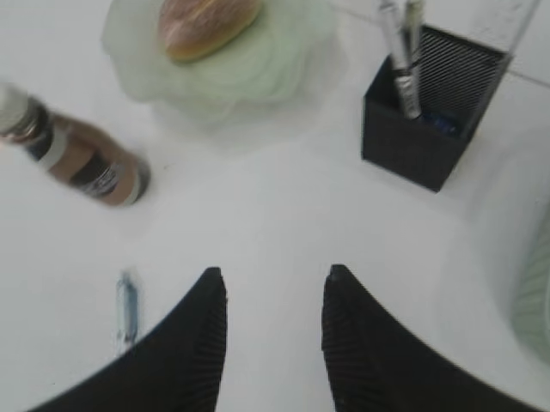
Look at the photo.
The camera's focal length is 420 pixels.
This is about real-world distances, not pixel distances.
line length the point at column 102, row 231 to the point at column 369, row 322: 35.8 centimetres
the point at column 369, row 322 observed depth: 8.6 centimetres
measured depth of the point at column 214, row 366: 9.9 centimetres
